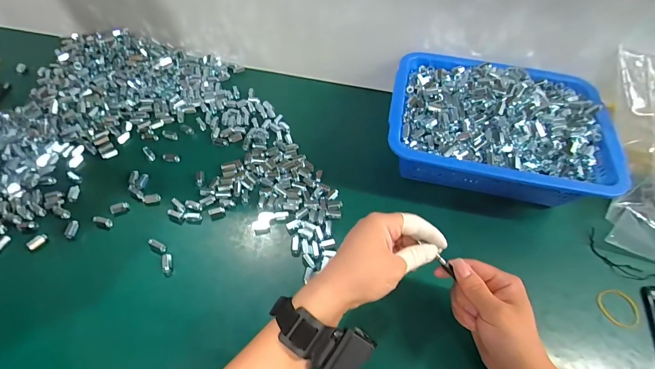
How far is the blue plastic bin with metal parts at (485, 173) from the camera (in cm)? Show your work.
Edges: (389, 114), (625, 154)
Physical span ≈ 36.3 cm
Apparent span = √((625 - 389)² + (154 - 114)²) = 239 px
Focal length ≈ 330 px
Distance = focal length × physical span / apparent span = 330 × 36.3 / 239 = 50.1 cm
